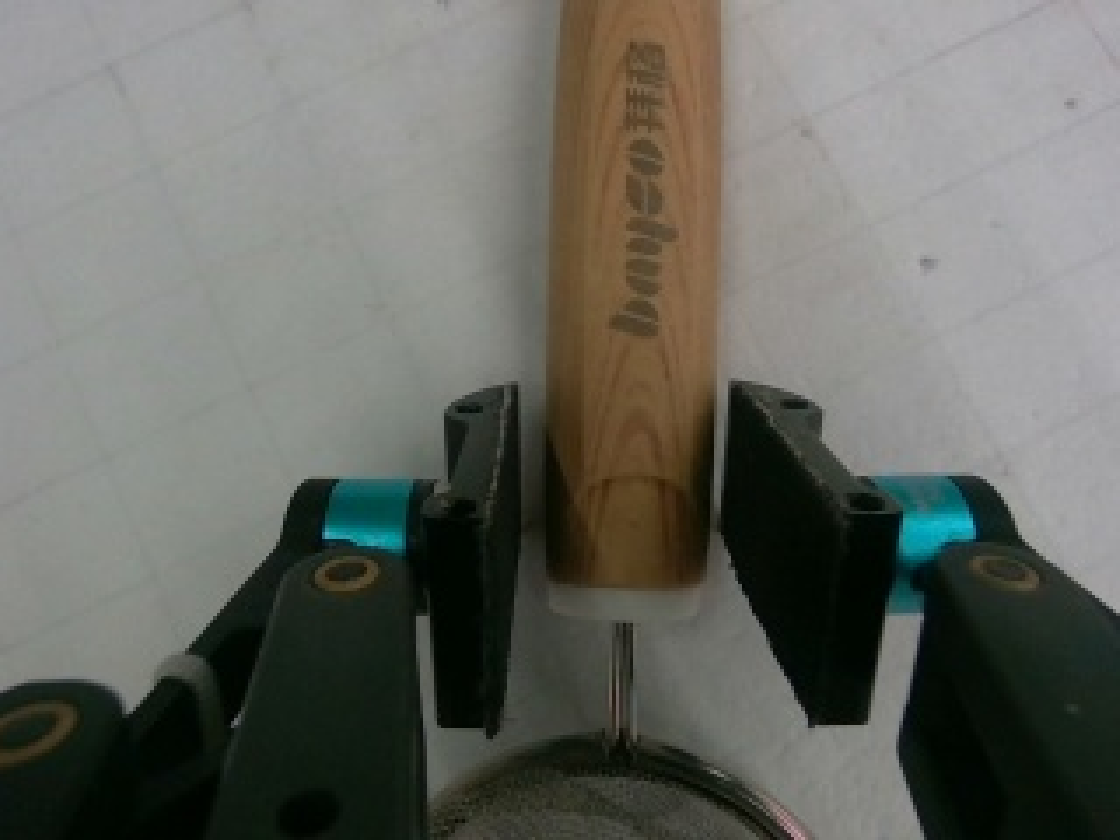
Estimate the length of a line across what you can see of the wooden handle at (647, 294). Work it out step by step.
Actual size ≈ 2.1 cm
Endpoints: (549, 293), (714, 296)
Size in the image = √((714 - 549)² + (296 - 293)²) = 165 px
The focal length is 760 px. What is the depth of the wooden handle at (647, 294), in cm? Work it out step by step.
Distance = focal length · actual size / size in the image = 760 · 2.1 / 165 = 9.7 cm
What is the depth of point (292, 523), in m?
0.07
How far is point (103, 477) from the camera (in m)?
0.12
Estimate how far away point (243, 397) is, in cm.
11.6
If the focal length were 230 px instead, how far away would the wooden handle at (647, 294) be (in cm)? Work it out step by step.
Distance = focal length · actual size / size in the image = 230 · 2.1 / 165 = 2.9 cm
